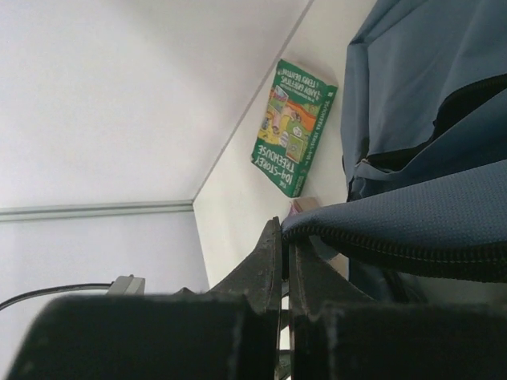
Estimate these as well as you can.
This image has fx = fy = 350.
Along whichever side is longest, how long is the book at pixel <302, 95>? Measure in inches.
7.6 inches.

